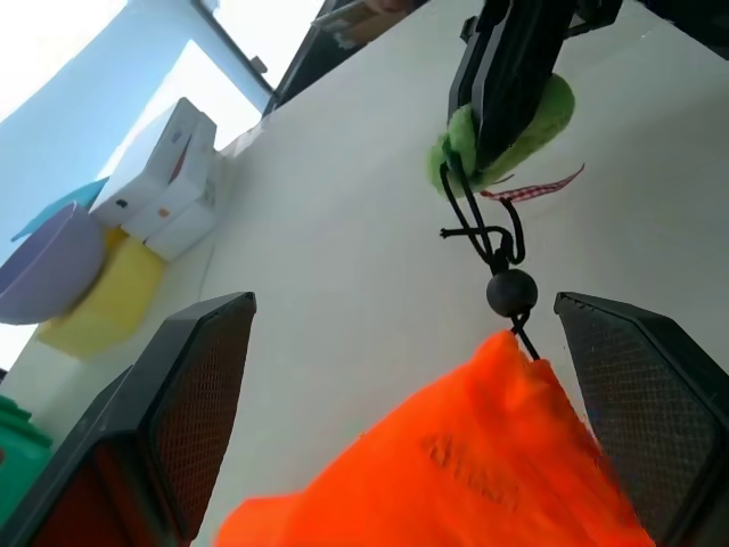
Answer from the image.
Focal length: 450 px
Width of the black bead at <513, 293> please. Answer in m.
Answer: 0.016 meters
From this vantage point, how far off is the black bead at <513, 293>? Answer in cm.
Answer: 14.9 centimeters
